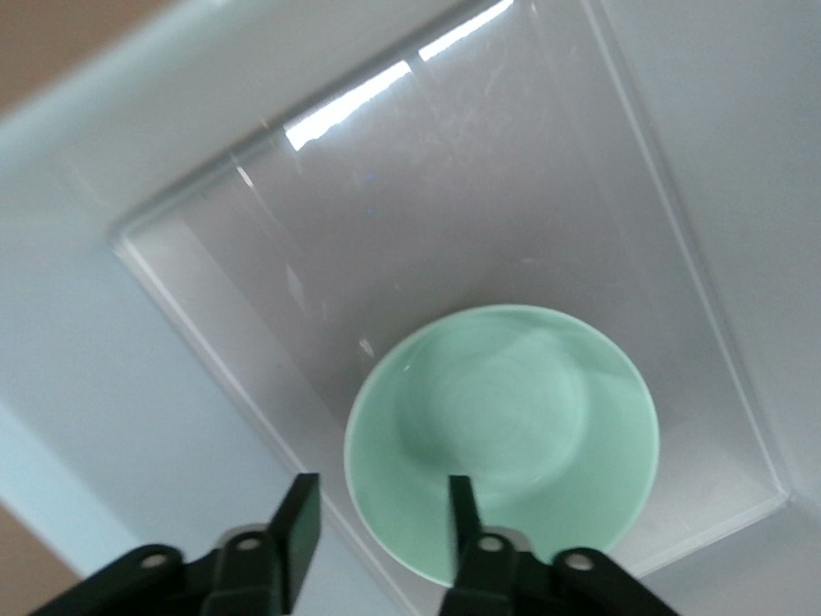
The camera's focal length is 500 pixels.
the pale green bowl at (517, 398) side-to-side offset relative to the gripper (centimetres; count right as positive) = 6.0
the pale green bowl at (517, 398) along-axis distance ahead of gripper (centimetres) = 7.8
